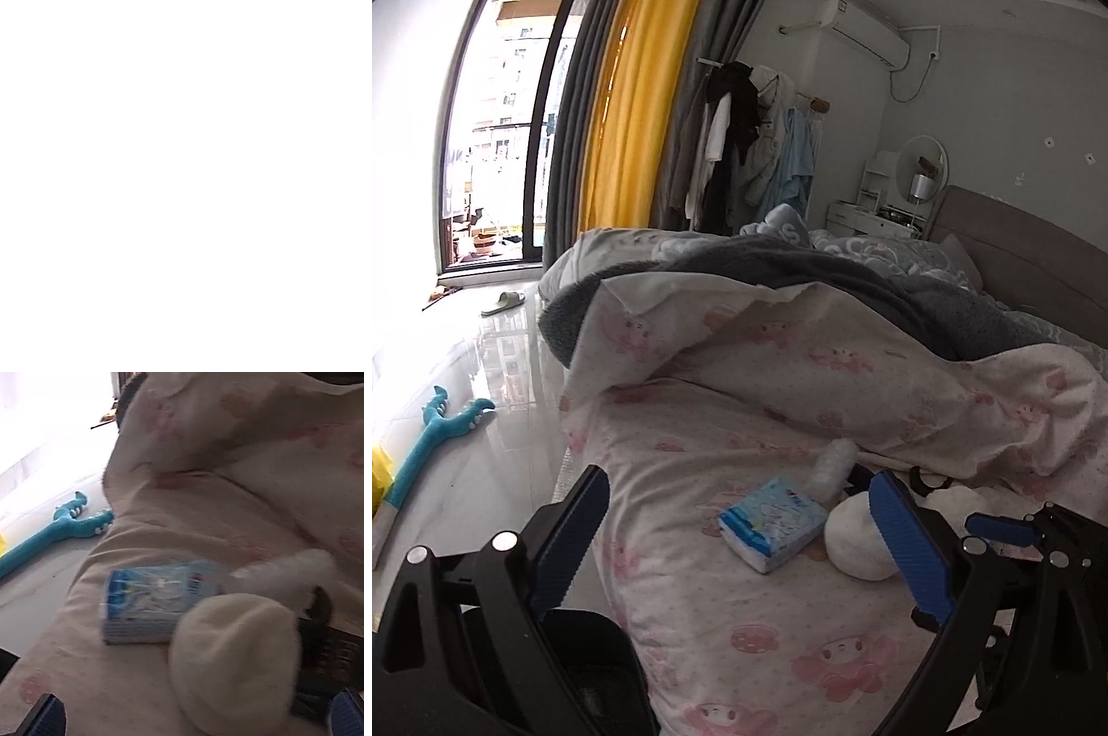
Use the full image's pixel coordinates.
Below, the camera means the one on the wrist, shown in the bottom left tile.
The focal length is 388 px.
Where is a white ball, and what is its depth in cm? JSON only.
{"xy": [235, 667], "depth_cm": 15.3}
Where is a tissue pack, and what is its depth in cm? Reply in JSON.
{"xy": [153, 604], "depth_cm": 22.3}
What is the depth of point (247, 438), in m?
0.35
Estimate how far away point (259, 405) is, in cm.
31.3
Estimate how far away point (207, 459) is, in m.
0.39
